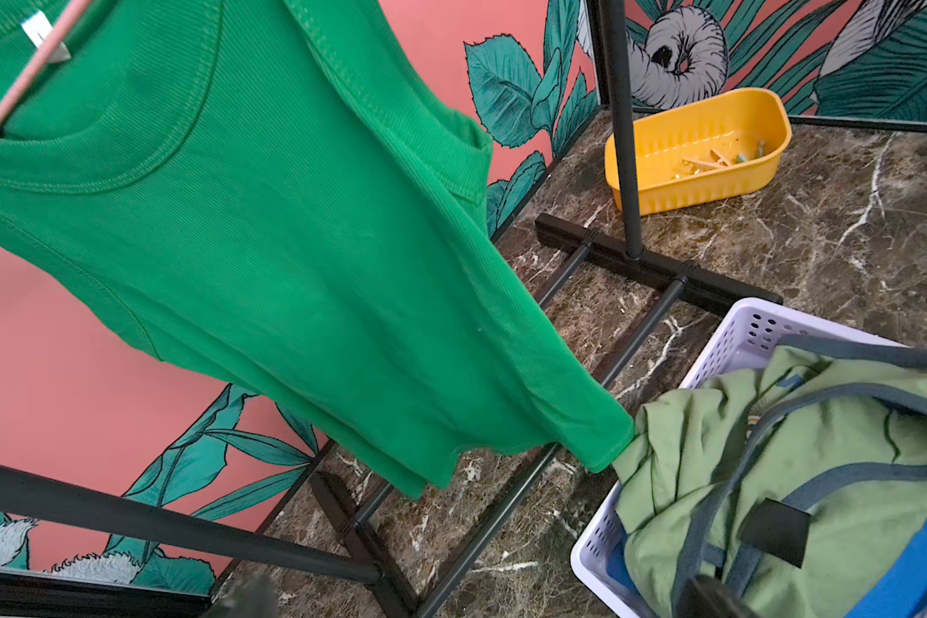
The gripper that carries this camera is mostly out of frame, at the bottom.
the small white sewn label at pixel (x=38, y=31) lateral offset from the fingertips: Left by 199mm.
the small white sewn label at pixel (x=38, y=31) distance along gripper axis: 171mm.
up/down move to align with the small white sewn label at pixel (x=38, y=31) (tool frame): Up by 128mm.
